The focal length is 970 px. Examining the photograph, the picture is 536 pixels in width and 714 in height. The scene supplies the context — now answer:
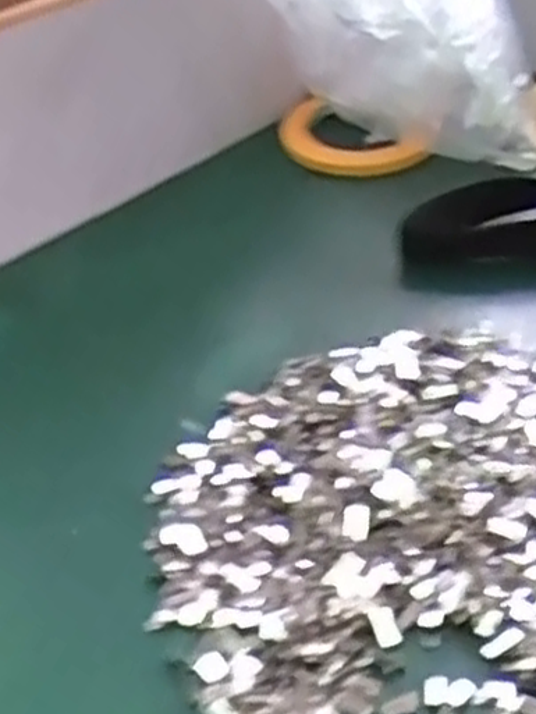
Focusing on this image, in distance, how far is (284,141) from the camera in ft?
2.129

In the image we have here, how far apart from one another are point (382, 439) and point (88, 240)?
25.2 centimetres

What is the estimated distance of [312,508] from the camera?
394 millimetres

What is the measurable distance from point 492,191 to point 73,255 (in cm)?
24.6

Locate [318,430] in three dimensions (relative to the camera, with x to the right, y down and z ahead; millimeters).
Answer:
(22, 32, 431)

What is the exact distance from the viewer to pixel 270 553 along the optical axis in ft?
1.273

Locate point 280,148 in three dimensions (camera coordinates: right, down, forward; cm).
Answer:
(0.8, -13.9, 64.1)

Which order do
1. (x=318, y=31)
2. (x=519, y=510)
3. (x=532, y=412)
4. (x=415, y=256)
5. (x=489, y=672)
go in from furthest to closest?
(x=318, y=31) → (x=415, y=256) → (x=532, y=412) → (x=519, y=510) → (x=489, y=672)

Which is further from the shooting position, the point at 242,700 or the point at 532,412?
the point at 532,412

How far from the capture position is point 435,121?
592mm

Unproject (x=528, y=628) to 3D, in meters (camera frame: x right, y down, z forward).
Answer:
(0.095, 0.099, 0.354)

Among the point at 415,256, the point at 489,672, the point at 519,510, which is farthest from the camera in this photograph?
the point at 415,256

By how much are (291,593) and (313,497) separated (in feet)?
0.140

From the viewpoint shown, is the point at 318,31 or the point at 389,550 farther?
the point at 318,31

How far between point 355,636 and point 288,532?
51 mm

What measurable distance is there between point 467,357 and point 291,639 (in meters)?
0.167

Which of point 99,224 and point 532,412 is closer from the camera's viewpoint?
point 532,412

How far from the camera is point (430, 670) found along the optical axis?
35.2 centimetres

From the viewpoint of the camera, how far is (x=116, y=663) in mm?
372

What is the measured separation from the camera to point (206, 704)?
13.75 inches

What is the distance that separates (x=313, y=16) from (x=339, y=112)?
0.271 ft

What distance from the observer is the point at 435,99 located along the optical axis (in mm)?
582

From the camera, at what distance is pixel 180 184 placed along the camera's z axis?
0.612 meters
